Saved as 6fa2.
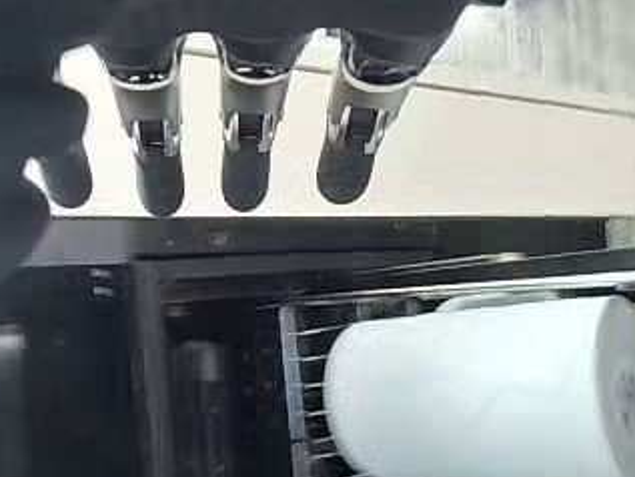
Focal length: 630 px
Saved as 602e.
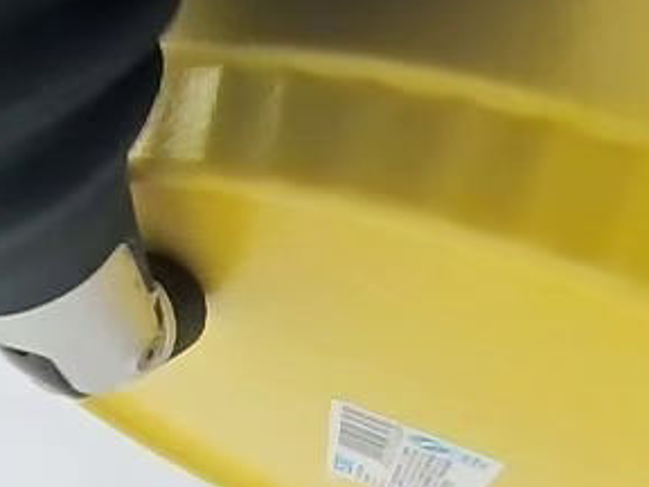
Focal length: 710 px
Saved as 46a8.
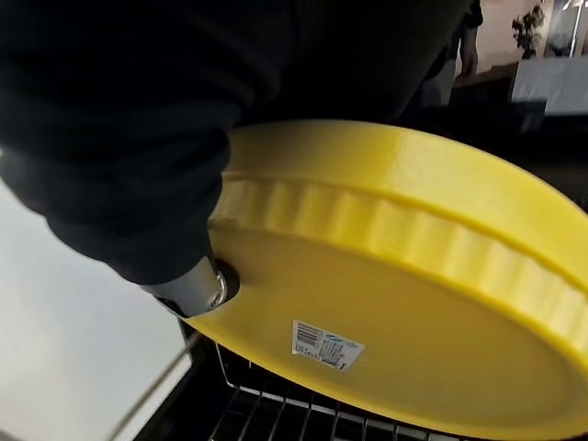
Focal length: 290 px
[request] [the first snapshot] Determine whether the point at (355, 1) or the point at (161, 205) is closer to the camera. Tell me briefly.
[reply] The point at (355, 1) is closer to the camera.
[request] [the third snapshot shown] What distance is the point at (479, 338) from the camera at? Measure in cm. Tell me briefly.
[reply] Roughly 10.0 centimeters from the viewpoint.
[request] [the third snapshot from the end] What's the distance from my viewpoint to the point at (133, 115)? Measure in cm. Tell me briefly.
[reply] About 15.2 centimeters.
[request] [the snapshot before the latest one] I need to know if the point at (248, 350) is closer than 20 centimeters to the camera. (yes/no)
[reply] yes
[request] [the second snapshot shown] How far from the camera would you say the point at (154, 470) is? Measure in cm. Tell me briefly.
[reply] Maybe 50.0 centimeters.
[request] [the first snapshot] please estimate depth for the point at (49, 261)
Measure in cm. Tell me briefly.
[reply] Depth: 25.9 centimeters.
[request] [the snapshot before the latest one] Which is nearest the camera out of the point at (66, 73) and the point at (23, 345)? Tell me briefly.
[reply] the point at (66, 73)
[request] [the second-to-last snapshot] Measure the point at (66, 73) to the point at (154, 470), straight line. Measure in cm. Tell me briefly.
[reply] Estimated: 48.1 centimeters.
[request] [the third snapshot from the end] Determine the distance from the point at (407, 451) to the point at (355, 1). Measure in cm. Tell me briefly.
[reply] Just about 26.6 centimeters.
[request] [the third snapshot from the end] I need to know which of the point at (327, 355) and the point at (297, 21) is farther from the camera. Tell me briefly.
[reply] The point at (327, 355), by depth.
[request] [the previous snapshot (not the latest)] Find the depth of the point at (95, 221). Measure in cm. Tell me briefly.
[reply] Close to 8.0 centimeters.
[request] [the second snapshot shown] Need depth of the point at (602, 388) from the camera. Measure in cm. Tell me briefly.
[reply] Roughly 13.4 centimeters.
